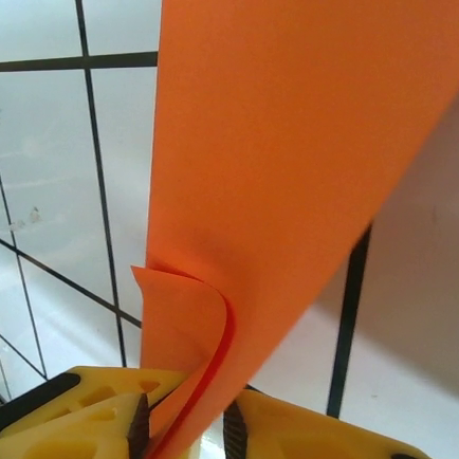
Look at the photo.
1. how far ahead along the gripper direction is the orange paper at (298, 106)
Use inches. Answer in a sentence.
The fingertips would draw level with the orange paper at (298, 106) after a forward move of 0.9 in.
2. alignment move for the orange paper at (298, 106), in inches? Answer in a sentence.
Pointing the fingers straight at the orange paper at (298, 106) calls for a shift of 0.9 in to the right and 2.4 in up.
